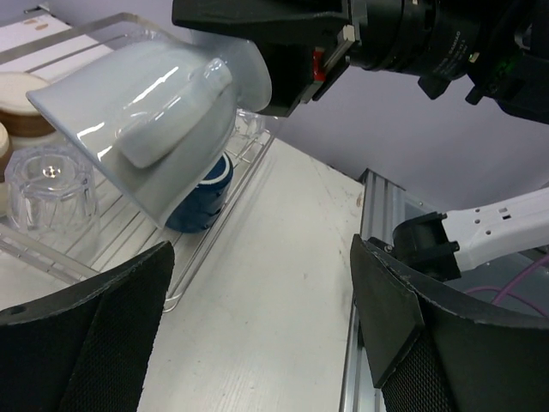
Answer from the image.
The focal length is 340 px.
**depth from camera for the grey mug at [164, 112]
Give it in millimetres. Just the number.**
139

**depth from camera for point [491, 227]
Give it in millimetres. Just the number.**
383

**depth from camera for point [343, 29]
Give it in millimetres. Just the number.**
174

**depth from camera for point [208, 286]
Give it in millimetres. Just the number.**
414

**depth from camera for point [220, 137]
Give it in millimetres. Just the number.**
166

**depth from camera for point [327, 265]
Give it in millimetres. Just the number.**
517

